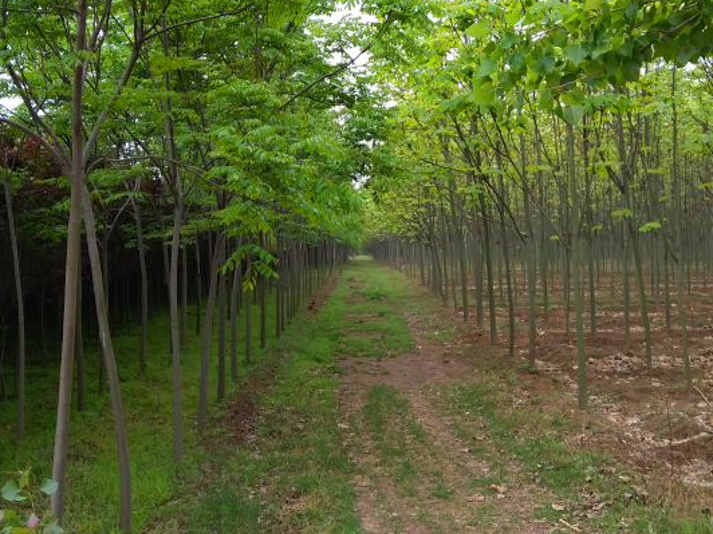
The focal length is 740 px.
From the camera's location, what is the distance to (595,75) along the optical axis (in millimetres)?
3319

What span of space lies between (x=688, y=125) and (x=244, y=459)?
940cm

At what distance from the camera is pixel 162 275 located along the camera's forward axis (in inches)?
1225

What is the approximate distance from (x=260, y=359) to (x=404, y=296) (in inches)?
811

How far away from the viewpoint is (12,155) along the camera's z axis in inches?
580

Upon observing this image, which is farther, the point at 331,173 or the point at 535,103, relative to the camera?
the point at 331,173

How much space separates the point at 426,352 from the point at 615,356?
5.61 metres

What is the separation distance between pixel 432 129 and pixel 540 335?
6.75 m

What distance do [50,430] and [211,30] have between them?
8055 mm

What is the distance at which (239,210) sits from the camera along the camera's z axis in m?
8.54

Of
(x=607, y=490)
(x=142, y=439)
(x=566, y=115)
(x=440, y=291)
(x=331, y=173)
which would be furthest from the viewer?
(x=440, y=291)

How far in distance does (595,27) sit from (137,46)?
5540 millimetres

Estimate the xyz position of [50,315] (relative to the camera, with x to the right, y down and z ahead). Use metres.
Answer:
(-10.17, 1.55, 25.71)

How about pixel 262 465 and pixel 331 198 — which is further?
pixel 262 465

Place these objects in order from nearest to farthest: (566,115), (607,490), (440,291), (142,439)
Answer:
(566,115)
(607,490)
(142,439)
(440,291)

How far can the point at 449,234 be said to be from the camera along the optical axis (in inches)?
1331

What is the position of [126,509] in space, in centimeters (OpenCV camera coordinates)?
(-246, 260, 838)

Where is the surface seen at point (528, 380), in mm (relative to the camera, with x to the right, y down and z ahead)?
(3386, 2201, 14330)

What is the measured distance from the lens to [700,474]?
8.67 m

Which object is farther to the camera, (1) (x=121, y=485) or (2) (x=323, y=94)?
(2) (x=323, y=94)

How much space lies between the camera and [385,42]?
10024 millimetres

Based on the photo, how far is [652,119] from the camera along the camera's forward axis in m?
15.5

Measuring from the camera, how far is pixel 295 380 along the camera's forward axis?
1664cm
